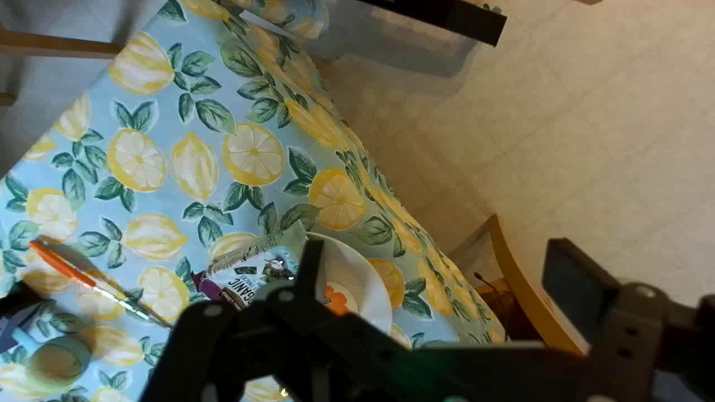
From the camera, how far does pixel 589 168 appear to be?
1.11m

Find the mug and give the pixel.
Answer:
(56,365)

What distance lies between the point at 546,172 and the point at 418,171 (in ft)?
1.14

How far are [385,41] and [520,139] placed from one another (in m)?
0.45

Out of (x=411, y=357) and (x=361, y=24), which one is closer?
(x=411, y=357)

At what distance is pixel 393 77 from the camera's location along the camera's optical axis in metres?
1.09

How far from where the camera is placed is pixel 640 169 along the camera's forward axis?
1092 mm

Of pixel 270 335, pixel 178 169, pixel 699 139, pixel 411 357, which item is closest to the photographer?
pixel 411 357

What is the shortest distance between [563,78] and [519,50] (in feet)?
0.45

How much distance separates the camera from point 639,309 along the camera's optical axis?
106mm

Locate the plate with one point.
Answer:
(371, 285)

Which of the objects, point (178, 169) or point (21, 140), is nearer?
point (178, 169)

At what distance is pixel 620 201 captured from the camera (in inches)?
44.26

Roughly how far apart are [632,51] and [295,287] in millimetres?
1194

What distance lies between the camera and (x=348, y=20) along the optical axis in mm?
1061

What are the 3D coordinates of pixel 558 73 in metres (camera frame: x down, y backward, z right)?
(-0.334, -1.044, 0.506)

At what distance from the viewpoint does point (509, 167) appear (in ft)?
3.71

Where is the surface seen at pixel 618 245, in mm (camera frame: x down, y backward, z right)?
(118, -1164, 732)

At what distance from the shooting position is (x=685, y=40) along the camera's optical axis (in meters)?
0.99
